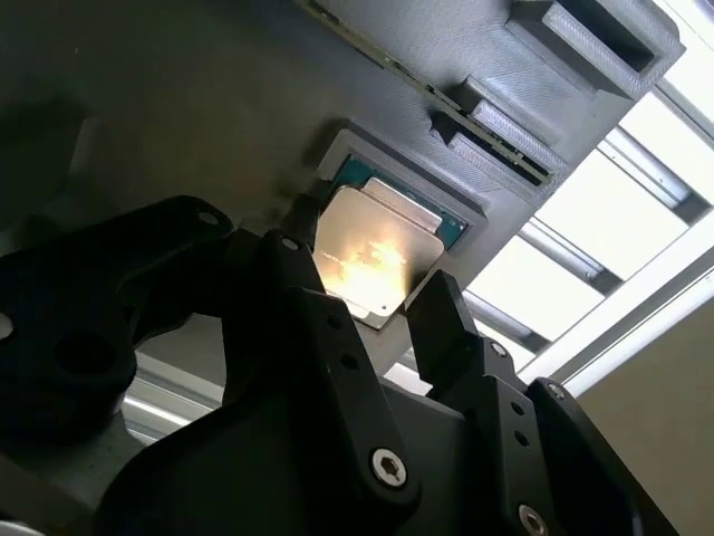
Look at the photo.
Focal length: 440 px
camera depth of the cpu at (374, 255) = 14.9 centimeters
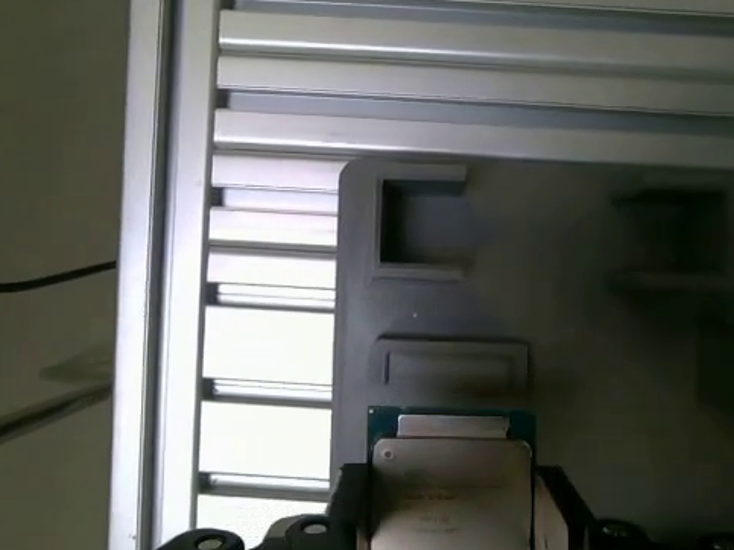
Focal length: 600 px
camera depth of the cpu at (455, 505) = 15.4 centimeters
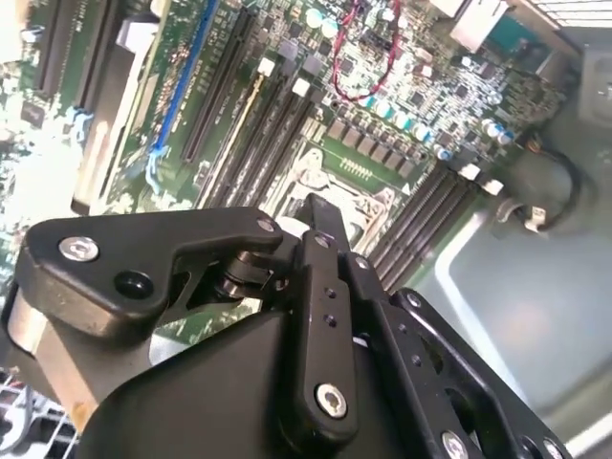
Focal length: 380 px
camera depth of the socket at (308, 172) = 23.7 centimeters
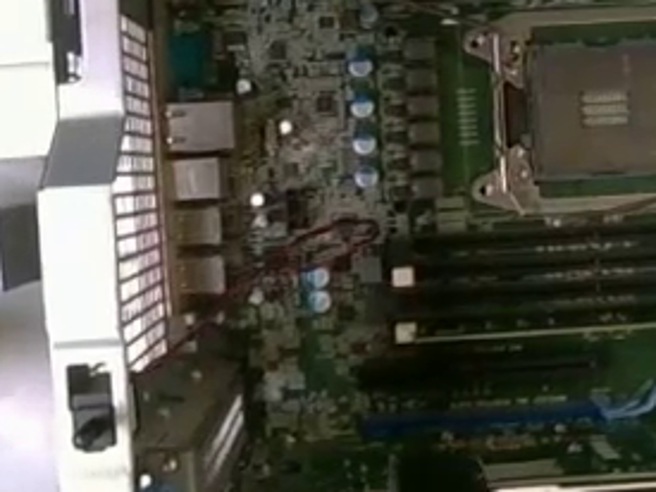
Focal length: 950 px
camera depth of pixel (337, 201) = 35.6 centimeters
